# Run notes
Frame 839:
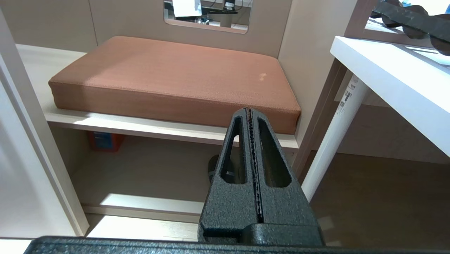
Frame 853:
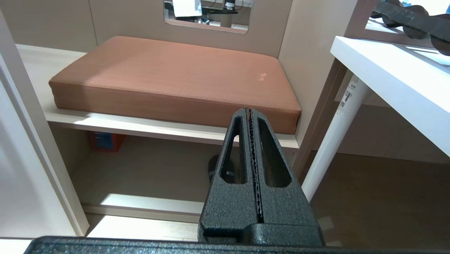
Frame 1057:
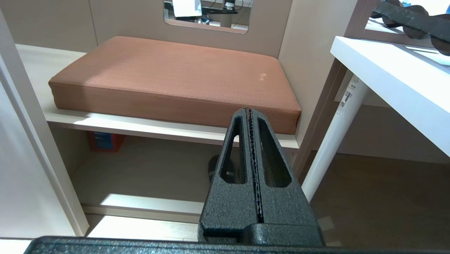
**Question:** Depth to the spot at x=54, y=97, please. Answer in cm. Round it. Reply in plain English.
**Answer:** Close to 59 centimetres.

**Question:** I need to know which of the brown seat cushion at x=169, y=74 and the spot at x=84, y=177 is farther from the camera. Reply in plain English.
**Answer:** I think the spot at x=84, y=177.

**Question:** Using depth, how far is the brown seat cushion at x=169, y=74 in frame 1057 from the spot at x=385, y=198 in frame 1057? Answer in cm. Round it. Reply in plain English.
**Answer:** About 111 centimetres apart.

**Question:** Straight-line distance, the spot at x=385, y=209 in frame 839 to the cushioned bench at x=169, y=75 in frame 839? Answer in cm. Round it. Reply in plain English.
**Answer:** About 108 centimetres, straight-line.

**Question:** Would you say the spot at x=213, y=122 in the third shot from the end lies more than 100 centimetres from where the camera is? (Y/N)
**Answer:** N

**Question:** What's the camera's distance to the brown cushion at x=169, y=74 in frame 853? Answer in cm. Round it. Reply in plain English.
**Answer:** That's 67 centimetres.

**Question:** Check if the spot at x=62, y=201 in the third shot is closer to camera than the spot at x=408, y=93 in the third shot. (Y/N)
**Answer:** N

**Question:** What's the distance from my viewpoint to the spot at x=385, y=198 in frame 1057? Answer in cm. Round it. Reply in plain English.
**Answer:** The camera is 106 centimetres from the spot at x=385, y=198 in frame 1057.

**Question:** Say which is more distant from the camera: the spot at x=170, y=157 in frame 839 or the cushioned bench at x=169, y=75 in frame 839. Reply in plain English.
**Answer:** The farther one is the spot at x=170, y=157 in frame 839.

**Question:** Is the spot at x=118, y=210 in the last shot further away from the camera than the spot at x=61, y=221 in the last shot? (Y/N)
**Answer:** Y

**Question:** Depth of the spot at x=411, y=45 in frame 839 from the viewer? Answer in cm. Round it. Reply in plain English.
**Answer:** I'd say 46 centimetres.

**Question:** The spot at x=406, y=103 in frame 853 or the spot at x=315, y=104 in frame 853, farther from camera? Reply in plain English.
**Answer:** the spot at x=315, y=104 in frame 853

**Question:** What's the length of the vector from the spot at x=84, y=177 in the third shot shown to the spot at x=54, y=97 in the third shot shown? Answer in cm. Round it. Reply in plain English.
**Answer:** Best guess: 38 centimetres.

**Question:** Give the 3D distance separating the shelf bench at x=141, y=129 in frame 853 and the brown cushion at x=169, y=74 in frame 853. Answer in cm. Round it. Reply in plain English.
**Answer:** Best guess: 19 centimetres.

